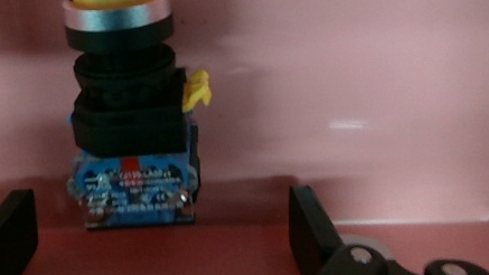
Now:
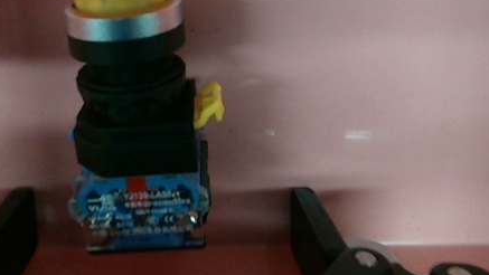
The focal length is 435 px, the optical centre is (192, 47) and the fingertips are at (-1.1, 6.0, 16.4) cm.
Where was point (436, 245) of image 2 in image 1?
[417, 224]
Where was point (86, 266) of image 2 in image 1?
[85, 242]
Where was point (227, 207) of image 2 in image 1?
[218, 188]
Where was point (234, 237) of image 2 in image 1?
[225, 218]
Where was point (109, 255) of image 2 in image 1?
[105, 231]
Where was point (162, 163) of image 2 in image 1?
[153, 145]
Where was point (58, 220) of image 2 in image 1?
[59, 205]
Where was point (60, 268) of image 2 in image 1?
[61, 248]
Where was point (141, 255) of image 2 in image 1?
[135, 231]
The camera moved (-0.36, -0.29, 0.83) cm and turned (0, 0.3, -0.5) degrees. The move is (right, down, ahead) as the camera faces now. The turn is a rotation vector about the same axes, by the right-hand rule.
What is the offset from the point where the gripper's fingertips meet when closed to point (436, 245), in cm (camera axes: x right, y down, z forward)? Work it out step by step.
Same point in image 1: (417, 224)
Lens distortion: small
With the camera's turn undone = (417, 224) rotated by (0, -0.3, 0.5) degrees = (413, 225)
Disparity in x = 413 − 436 = -23 px
Pixels from centre = 413 − 192 = 221 px
Depth = (focal length × move right − pixels from centre × move ahead) ÷ disparity = (435 × (-0.36) − 221 × 0.83) ÷ (-23) = (-156.6 − 183.43) ÷ (-23) = -340.03 ÷ (-23) = 14.8 cm
Right of the camera = (x − centre x) × depth ÷ focal length = (436 − 192) × 14.8 ÷ 435 = 8.3 cm
Down from the camera = (y − centre y) × depth ÷ focal length = (245 − 47) × 14.8 ÷ 435 = 6.7 cm
Offset = (right, down, depth) − fingertips = (8.3, 6.7, 14.8) − (-1.1, 6.0, 16.4) = (9.4, 0.7, -1.6) cm
Is that point where the fingertips would close? no
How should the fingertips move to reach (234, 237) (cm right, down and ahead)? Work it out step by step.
Same point in image 1: (225, 218)
Lens distortion: small
With the camera's turn undone = (225, 218) rotated by (0, -0.3, 0.5) degrees = (221, 218)
Disparity in y = 218 − 237 = -19 px
Pixels from centre = 218 − 47 = 171 px
Depth = (focal length × move down − pixels from centre × move ahead) ÷ disparity = (435 × (-0.29) − 171 × 0.83) ÷ (-19) = (-126.15 − 141.93) ÷ (-19) = -268.08 ÷ (-19) = 14.1 cm
Right of the camera = (x − centre x) × depth ÷ focal length = (234 − 192) × 14.1 ÷ 435 = 1.4 cm
Down from the camera = (y − centre y) × depth ÷ focal length = (237 − 47) × 14.1 ÷ 435 = 6.2 cm
Offset = (right, down, depth) − fingertips = (1.4, 6.2, 14.1) − (-1.1, 6.0, 16.4) = (2.5, 0.2, -2.3) cm
Is that point where the fingertips would close? maybe
